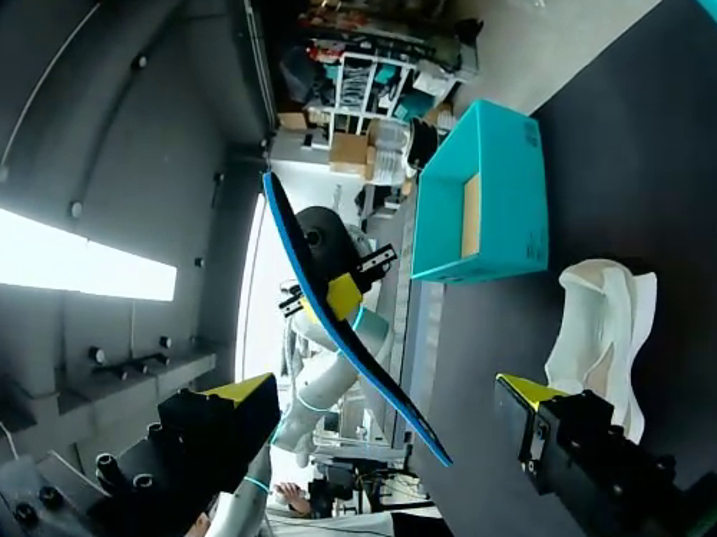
checking depth order, the spot at pixel 357,37 or the spot at pixel 266,215 nearer the camera?
=> the spot at pixel 357,37
By what amount is the spot at pixel 425,60 deeper than the spot at pixel 534,297 (metres)?
=> 2.11 meters
Say the depth of the spot at pixel 317,23. (in metres)
=> 2.34 meters
Could you check if the spot at pixel 250,148 is closer to the camera than 6 meters? (yes/no)
=> yes
I'm wondering how far the spot at pixel 250,148 is from the spot at pixel 534,297. (in metres)
=> 5.50 meters
Give the depth of the spot at pixel 478,325 relative to the camera. (in metres)
=> 0.65 meters
